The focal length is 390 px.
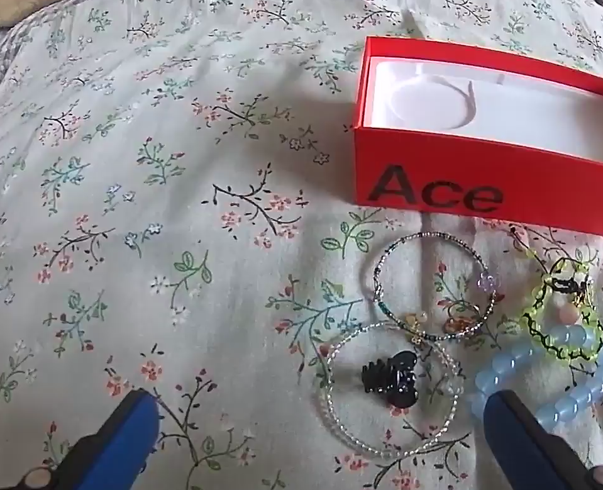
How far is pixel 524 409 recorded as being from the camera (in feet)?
0.28

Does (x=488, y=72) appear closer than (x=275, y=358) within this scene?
No

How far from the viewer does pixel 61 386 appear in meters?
0.16

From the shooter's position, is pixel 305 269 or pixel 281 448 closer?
pixel 281 448

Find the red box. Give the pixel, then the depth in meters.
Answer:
[498,186], 0.176 meters

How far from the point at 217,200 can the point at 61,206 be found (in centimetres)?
12.1

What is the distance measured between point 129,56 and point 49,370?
0.32m

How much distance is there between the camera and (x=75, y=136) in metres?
0.27

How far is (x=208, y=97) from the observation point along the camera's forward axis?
10.86 inches

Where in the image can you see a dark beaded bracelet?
[432, 287]

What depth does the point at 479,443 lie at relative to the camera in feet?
0.46

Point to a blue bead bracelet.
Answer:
(555, 387)

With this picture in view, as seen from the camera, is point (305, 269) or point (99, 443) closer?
point (99, 443)

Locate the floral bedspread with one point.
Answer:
[184, 155]

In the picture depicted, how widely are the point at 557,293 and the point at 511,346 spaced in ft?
0.13

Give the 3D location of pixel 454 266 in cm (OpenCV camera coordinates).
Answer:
(7.9, 1.0, 18.8)

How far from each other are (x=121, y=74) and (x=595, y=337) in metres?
0.42

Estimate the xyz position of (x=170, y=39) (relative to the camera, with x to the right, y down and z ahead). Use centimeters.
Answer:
(-14.4, -22.8, 36.7)

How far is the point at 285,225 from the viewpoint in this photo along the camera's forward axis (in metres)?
0.21

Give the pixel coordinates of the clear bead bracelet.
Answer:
(331, 407)

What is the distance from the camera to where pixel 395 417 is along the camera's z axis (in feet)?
0.50

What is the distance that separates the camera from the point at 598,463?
0.384ft
